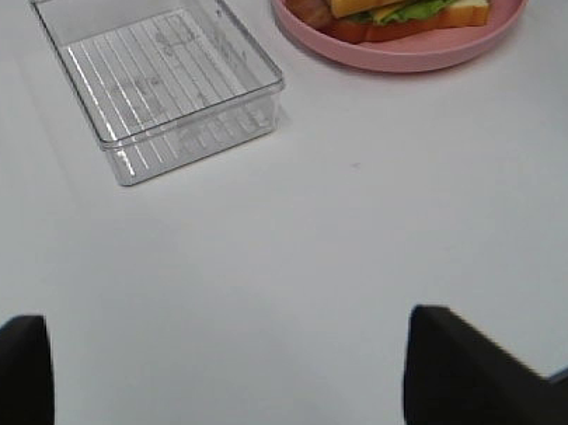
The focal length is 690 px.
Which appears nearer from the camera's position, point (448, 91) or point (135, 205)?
point (135, 205)

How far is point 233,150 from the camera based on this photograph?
1.607ft

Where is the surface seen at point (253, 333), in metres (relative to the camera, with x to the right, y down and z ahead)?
(-0.018, 0.069, 0.400)

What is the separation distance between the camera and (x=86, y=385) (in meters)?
0.379

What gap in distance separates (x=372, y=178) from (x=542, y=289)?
12.3 centimetres

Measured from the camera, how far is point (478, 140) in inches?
19.54

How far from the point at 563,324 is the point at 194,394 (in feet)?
0.684

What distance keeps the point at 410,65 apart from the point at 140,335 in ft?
0.925

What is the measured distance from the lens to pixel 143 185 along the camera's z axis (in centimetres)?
46.9

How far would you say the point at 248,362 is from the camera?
15.32 inches

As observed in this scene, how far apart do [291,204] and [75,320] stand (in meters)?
0.156

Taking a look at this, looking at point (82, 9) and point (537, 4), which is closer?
point (82, 9)

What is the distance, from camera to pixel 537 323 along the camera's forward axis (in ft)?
1.338

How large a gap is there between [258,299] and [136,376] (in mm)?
83

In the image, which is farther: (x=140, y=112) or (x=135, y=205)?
(x=140, y=112)

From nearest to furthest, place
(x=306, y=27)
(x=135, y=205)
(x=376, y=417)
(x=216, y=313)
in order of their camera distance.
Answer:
1. (x=376, y=417)
2. (x=216, y=313)
3. (x=135, y=205)
4. (x=306, y=27)

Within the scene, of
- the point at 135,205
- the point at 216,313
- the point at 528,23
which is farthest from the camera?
the point at 528,23

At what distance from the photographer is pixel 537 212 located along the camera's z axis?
45.7cm

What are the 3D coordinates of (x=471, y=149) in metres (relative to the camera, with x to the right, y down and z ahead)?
(0.129, -0.044, 0.491)

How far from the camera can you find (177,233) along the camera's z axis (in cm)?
44.4

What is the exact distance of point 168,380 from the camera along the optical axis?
1.252ft

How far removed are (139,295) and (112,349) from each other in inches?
1.48

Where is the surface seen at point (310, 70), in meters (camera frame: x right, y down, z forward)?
(0.021, -0.111, 0.542)
